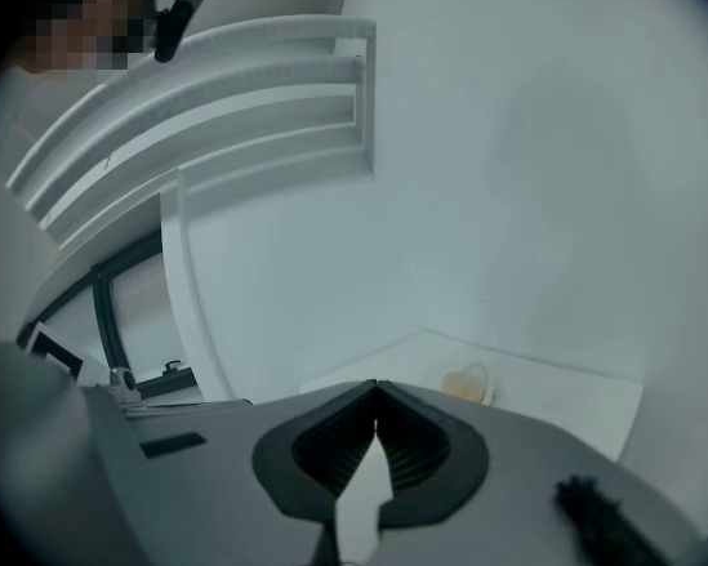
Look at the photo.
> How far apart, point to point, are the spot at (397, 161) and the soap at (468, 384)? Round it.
About 77 cm.
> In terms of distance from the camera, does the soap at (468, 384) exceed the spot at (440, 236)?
no
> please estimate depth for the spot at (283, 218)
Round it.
The camera is 82 cm from the spot at (283, 218).
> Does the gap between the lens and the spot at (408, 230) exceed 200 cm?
no
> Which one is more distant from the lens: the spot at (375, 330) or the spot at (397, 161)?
the spot at (375, 330)
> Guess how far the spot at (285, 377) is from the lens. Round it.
75 cm or so.
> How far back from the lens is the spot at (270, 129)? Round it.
About 85 cm from the camera.
